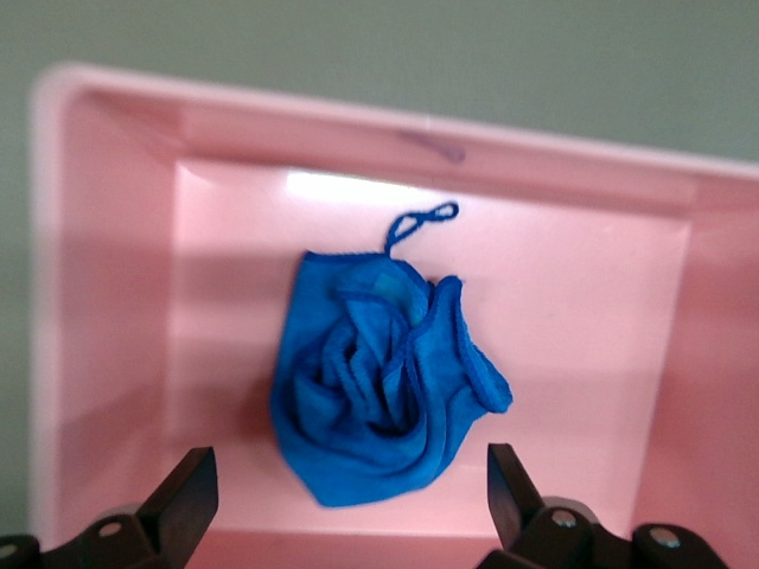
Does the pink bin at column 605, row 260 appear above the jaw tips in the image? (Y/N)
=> Y.
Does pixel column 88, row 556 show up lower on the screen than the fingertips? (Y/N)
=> Y.
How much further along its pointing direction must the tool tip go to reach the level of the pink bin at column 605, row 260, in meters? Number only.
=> 0.116
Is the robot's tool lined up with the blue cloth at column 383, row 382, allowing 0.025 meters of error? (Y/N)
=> Y.
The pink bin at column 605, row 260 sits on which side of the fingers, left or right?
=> right
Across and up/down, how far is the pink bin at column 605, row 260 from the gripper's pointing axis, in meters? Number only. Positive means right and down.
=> 0.145, -0.062
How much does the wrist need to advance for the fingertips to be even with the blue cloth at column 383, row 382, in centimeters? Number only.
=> 6.8
